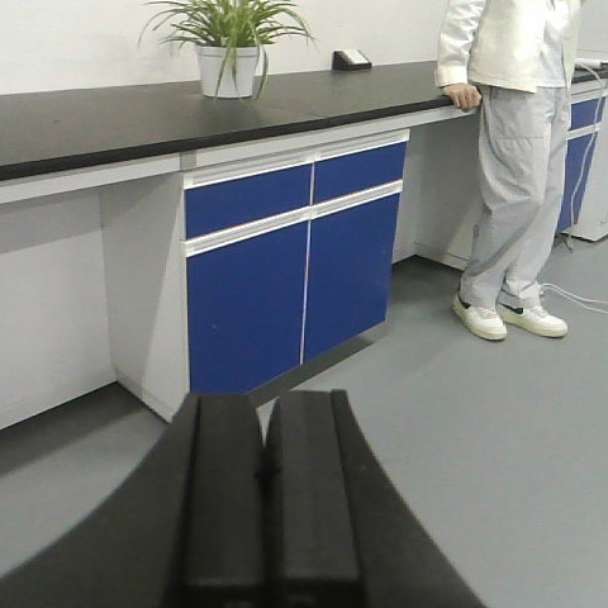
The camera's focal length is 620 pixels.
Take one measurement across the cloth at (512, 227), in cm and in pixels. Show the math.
Real size ~ 72.5 cm
Edge pixels: (504, 303), (527, 92)
Size in pixels = sqrt((527 - 504)**2 + (303 - 92)**2) = 212 px
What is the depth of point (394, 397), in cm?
177.7
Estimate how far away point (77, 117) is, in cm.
137.2
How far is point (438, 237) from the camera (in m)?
2.62
